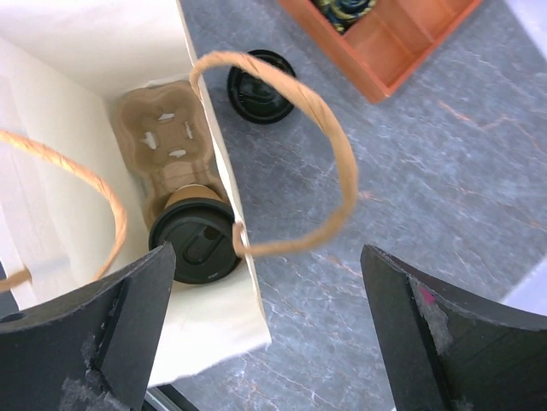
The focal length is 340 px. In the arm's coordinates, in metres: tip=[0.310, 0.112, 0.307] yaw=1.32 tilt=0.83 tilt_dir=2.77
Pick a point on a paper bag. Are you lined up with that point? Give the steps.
Paper bag: at (74, 56)
Where the gripper would land if lowered straight down: (239, 212)
Offset right in the picture ≈ -0.129 m
Offset up in the picture ≈ 0.129 m
Picture right, in the arm's axes = (cos(yaw), sin(yaw)) = (cos(1.32), sin(1.32)) = (0.248, 0.969)
Picture up, in the arm's axes = (-sin(yaw), cos(yaw)) = (-0.969, 0.248)
Move = offset right * picture right + offset up * picture up = -0.129 * (0.248, 0.969) + 0.129 * (-0.969, 0.248) = (-0.157, -0.093) m
Goal = tip + move = (0.310, 0.112) + (-0.157, -0.093) = (0.153, 0.019) m
Length of the move = sqrt((-0.157)^2 + (-0.093)^2) = 0.182 m
Lined up (within 0.02 m)? 0.182 >= 0.02, so no
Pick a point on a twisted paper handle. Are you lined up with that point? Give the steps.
Twisted paper handle: at (293, 90)
Where the gripper would land if lowered straight down: (239, 212)
Offset right in the picture ≈ 0.001 m
Offset up in the picture ≈ 0.054 m
Picture right, in the arm's axes = (cos(yaw), sin(yaw)) = (cos(1.32), sin(1.32)) = (0.248, 0.969)
Picture up, in the arm's axes = (-sin(yaw), cos(yaw)) = (-0.969, 0.248)
Move = offset right * picture right + offset up * picture up = 0.001 * (0.248, 0.969) + 0.054 * (-0.969, 0.248) = (-0.052, 0.014) m
Goal = tip + move = (0.310, 0.112) + (-0.052, 0.014) = (0.258, 0.126) m
Length of the move = sqrt((-0.052)^2 + 0.014^2) = 0.054 m
Lined up (within 0.02 m)? 0.054 >= 0.02, so no
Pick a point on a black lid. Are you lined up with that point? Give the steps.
Black lid: at (197, 224)
Where the gripper would land if lowered straight down: (239, 212)
Offset right in the picture ≈ -0.043 m
Offset up in the picture ≈ -0.002 m
Picture right, in the arm's axes = (cos(yaw), sin(yaw)) = (cos(1.32), sin(1.32)) = (0.248, 0.969)
Picture up, in the arm's axes = (-sin(yaw), cos(yaw)) = (-0.969, 0.248)
Move = offset right * picture right + offset up * picture up = -0.043 * (0.248, 0.969) + (-0.002) * (-0.969, 0.248) = (-0.009, -0.042) m
Goal = tip + move = (0.310, 0.112) + (-0.009, -0.042) = (0.301, 0.070) m
Length of the move = sqrt((-0.009)^2 + (-0.042)^2) = 0.043 m
Lined up (within 0.02 m)? 0.043 >= 0.02, so no
